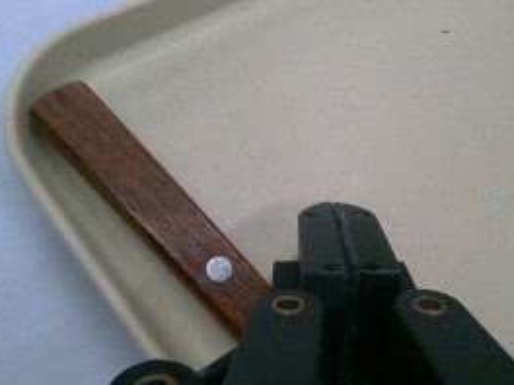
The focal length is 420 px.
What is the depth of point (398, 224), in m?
0.124
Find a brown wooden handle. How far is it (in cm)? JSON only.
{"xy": [73, 117], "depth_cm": 10.3}
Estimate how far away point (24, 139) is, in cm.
10.1
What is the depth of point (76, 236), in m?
0.095
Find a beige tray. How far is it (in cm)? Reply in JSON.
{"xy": [491, 119], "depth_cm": 14.6}
